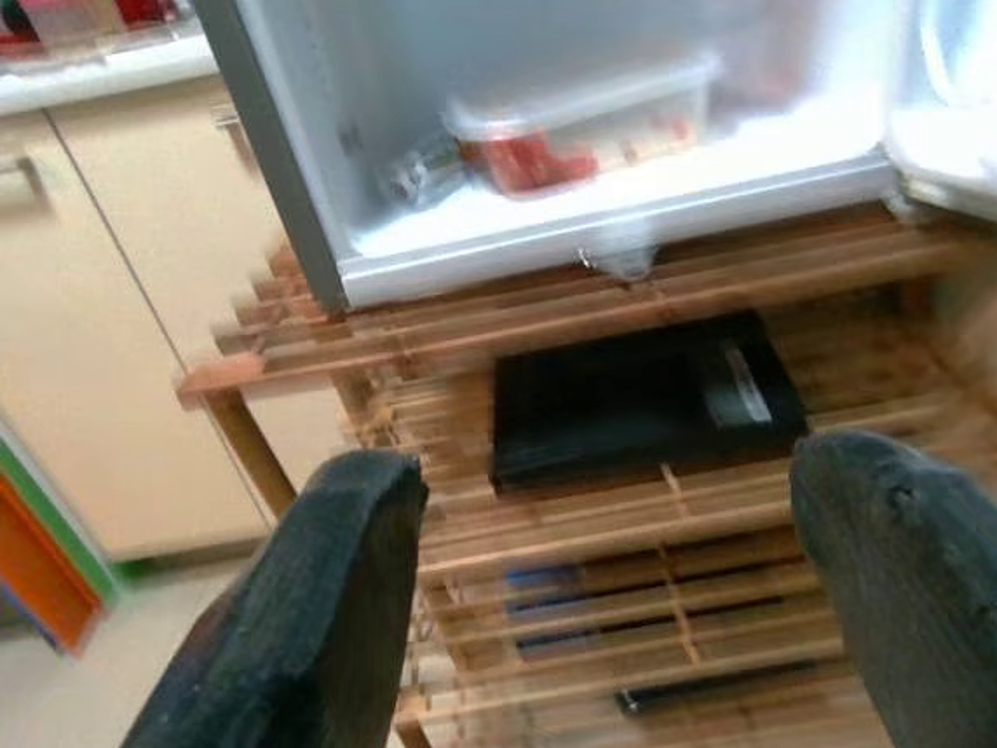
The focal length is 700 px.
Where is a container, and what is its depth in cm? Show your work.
Location: (570, 122)
Endpoints: (463, 150), (708, 87)
Size in pixels = sqrt((708 - 463)^2 + (150 - 87)^2) = 253 px
Real size ≈ 17.5 cm
Distance = focal length * real size / size in pixels = 700 * 17.5 / 253 = 48.4 cm
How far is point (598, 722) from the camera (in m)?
0.858
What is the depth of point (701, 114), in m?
0.492
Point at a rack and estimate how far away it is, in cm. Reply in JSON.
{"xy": [544, 644], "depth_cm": 76.8}
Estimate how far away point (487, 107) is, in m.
0.476
